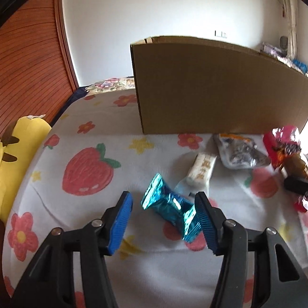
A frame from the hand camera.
(1) From where the camera sits, does the teal foil packet @ (x=167, y=206) lie nearer than the grey pouch @ (x=239, y=151)?
Solution: yes
(2) How far away does the white bar @ (x=201, y=168) sit from the point where this was shot?
Solution: approx. 138 mm
(3) Estimate the camera's range to the tall cardboard box @ (x=212, y=90).
Solution: approx. 142 mm
(4) Based on this photo, what's the distance between the grey pouch @ (x=239, y=151) and the white bar @ (x=201, y=168)?
Solution: approx. 55 mm
(5) How distant is the tall cardboard box @ (x=212, y=90) from the teal foil packet @ (x=167, y=206)?
Solution: approx. 130 mm
(6) Who is nearer to the camera, the spot at (x=234, y=199) or the spot at (x=140, y=269)?
Solution: the spot at (x=140, y=269)
(7) The spot at (x=140, y=207) is it farther from camera than the spot at (x=122, y=250)?
Solution: yes
